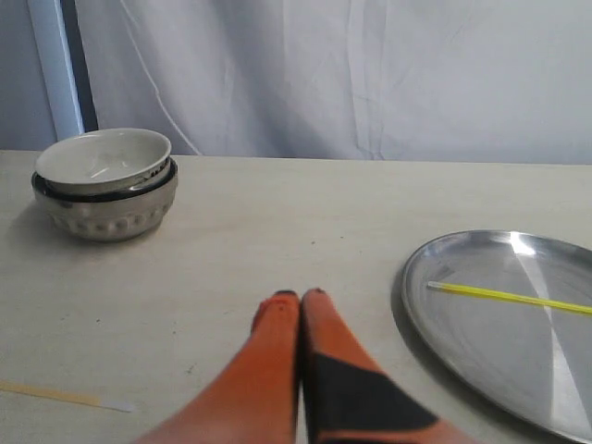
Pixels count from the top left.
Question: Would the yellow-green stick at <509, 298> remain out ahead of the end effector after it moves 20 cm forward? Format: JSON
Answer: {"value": true}

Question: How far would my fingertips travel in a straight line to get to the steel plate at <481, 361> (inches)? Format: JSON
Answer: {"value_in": 12.0}

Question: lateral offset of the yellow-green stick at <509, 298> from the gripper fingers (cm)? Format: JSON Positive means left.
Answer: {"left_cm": -20.3}

